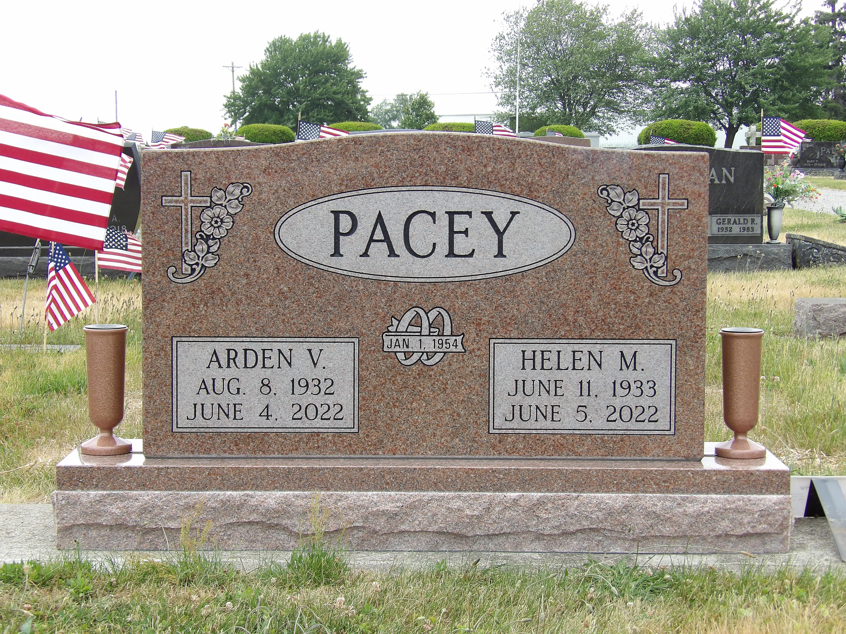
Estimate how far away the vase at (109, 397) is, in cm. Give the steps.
Endpoints: (106, 324), (105, 455)
Actual size ≈ 25.9 cm
Size in the image = √((106 - 105)² + (455 - 324)²) = 131 px
Focal length ≈ 1760 px
Depth = focal length × actual size / size in the image = 1760 × 25.9 / 131 = 348.0 cm
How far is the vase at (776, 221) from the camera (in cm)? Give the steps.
Endpoints: (775, 203), (771, 243)
Actual size ≈ 24.3 cm
Size in the image = √((775 - 771)² + (243 - 203)²) = 40 px
Depth = focal length × actual size / size in the image = 1760 × 24.3 / 40 = 1069.2 cm
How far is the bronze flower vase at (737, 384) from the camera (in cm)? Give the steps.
Endpoints: (740, 327), (739, 458)
Actual size ≈ 25.8 cm
Size in the image = √((740 - 739)² + (458 - 327)²) = 131 px
Depth = focal length × actual size / size in the image = 1760 × 25.8 / 131 = 346.6 cm
